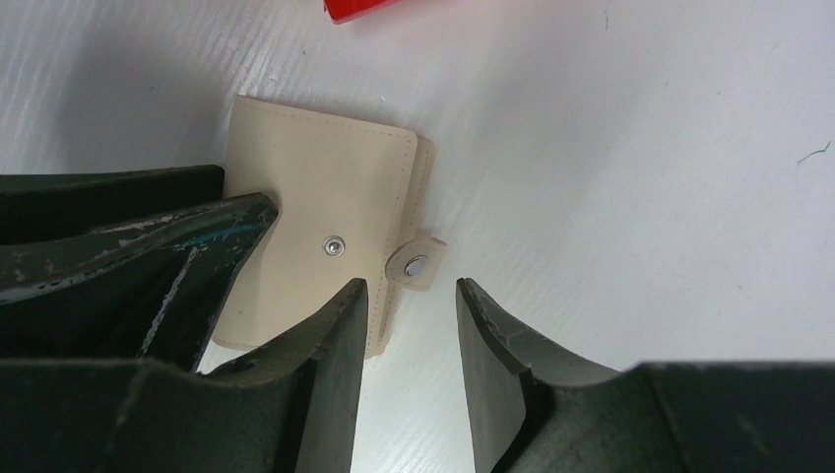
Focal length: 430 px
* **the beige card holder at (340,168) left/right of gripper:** left
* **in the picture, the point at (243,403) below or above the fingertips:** below
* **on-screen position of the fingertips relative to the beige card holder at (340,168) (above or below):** below
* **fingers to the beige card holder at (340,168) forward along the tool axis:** 0.044 meters
